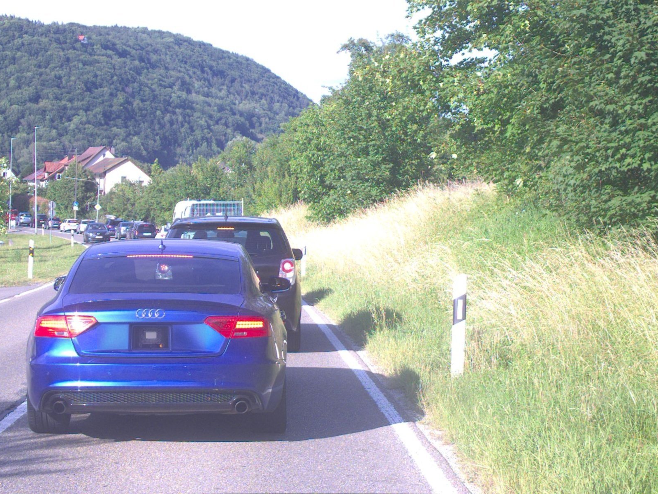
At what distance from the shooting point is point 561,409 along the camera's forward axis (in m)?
9.34

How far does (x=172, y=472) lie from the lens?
28.6 ft

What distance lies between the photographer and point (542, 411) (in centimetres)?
999

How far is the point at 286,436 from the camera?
32.9 ft

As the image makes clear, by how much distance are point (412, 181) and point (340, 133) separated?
861cm

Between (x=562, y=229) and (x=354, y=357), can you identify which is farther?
(x=562, y=229)

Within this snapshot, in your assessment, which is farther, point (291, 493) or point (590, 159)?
point (590, 159)

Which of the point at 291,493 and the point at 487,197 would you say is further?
the point at 487,197

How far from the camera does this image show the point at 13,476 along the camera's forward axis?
27.6 feet

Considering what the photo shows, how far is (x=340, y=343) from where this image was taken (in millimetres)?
18079

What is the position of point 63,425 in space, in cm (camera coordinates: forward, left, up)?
(973, 183, -123)

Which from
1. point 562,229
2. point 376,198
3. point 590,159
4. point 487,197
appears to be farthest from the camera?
point 376,198

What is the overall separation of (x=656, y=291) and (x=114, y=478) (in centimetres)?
760

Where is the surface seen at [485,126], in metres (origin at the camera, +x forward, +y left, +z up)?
(32.18, -3.56, 2.71)

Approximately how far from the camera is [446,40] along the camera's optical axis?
30.4 m

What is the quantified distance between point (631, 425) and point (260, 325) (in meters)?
2.52

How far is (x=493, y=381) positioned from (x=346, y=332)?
26.0ft

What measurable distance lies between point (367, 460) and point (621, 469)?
1.98 metres

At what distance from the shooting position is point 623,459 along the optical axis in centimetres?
767

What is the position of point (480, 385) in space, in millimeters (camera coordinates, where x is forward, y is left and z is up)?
(11746, -1263, -1146)

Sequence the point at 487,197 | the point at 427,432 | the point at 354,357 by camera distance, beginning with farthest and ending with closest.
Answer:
the point at 487,197 > the point at 354,357 > the point at 427,432

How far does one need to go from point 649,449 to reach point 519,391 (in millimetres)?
2503

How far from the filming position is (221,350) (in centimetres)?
918
